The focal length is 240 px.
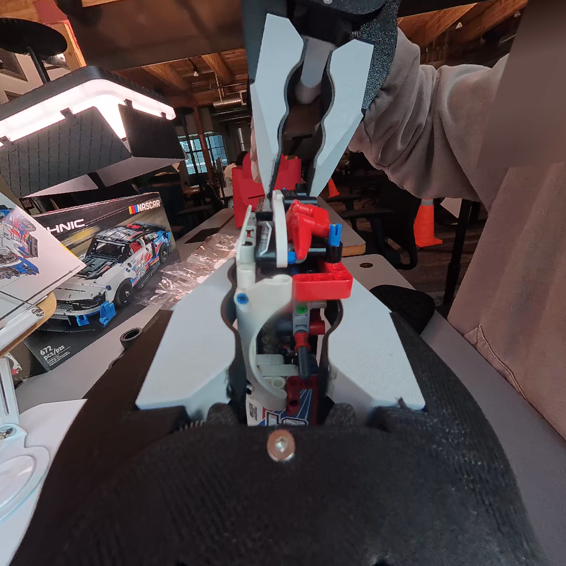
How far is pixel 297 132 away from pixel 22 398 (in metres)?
0.575

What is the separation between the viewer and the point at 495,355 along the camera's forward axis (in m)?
0.325

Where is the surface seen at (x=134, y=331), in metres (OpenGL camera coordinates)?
(-0.306, -0.100, -0.488)

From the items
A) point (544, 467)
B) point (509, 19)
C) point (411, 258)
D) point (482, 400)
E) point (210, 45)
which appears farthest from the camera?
point (509, 19)

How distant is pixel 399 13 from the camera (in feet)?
9.229

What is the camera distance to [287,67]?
0.142m

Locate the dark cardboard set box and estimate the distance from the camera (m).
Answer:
(101, 254), 0.507 m

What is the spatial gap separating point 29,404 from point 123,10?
15.239 feet

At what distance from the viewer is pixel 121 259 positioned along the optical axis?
1.797 ft

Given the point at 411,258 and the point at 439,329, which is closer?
the point at 439,329

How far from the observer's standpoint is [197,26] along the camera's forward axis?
9.962ft

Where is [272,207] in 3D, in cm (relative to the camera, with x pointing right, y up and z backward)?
(-0.5, 3.6, -11.3)

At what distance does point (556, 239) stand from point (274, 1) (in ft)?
1.087

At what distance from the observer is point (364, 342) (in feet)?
0.260

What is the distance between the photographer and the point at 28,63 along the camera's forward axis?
362.8 cm

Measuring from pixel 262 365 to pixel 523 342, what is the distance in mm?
346

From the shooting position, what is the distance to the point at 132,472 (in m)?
0.046

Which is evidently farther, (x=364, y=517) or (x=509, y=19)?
(x=509, y=19)
